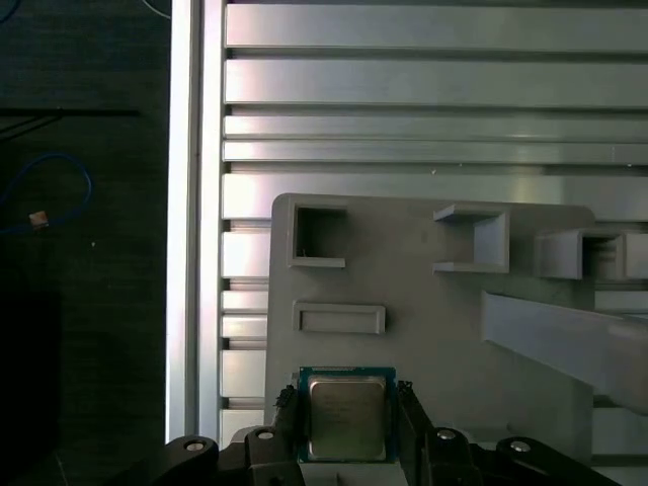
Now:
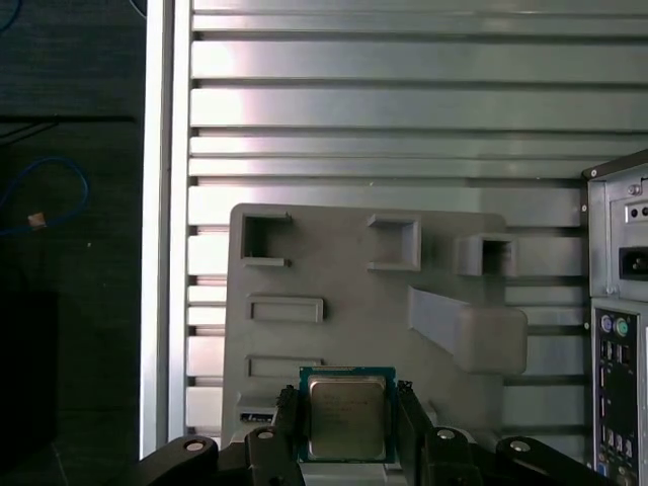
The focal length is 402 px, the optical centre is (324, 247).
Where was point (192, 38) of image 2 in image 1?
[226, 1]
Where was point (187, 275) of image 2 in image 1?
[221, 278]
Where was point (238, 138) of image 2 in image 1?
[279, 117]
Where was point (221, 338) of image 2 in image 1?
[260, 352]
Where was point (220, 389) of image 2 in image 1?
[260, 412]
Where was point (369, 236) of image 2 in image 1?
[435, 232]
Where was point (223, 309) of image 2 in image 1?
[263, 318]
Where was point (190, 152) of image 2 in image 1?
[224, 134]
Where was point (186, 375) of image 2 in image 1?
[220, 395]
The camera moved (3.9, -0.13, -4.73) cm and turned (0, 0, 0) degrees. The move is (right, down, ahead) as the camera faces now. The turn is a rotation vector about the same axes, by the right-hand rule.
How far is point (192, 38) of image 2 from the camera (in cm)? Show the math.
Match in image 1: (226, 1)
Lens distortion: small
With the camera's turn undone = (226, 1) rotated by (0, 0, 0) degrees = (226, 1)
Shift in y = 1 - 38 = -37 px
Pixels from centre = 1 - 247 = -246 px
Depth = (focal length * move down - pixels from centre * move ahead) / shift = (402 * (-0.13) - (-246) * (-4.73)) / (-37) = (-52.26 - 1163.58) / (-37) = -1215.84 / (-37) = 32.9 cm
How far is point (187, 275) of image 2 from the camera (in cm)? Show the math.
Match in image 1: (221, 278)
Lens distortion: small
With the camera's turn undone = (221, 278) rotated by (0, 0, 0) degrees = (221, 278)
Shift in x = 221 - 187 = 34 px
Pixels from centre = 221 - 324 = -103 px
Depth = (focal length * move right - pixels from centre * move ahead) / shift = (402 * 3.9 - (-103) * (-4.73)) / 34 = (1567.8 - 487.19) / 34 = 1080.61 / 34 = 31.8 cm
